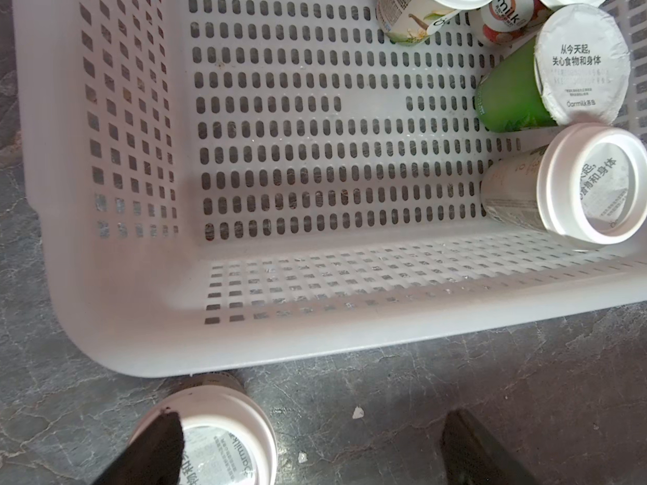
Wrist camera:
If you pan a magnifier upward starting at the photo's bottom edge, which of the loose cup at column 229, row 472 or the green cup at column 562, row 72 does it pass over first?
the loose cup
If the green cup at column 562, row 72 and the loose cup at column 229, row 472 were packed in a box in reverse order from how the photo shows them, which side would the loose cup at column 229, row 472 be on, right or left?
right
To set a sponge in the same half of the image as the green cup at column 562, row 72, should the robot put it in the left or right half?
right
